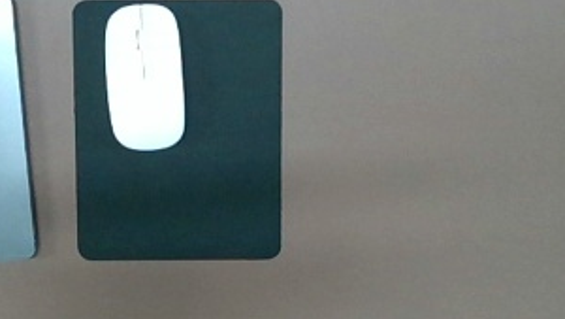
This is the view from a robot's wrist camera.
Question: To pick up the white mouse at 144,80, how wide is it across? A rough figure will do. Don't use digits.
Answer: Six centimetres

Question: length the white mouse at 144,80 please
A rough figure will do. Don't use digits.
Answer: Eleven centimetres

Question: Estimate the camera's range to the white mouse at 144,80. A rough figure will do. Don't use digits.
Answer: Fifty-six centimetres

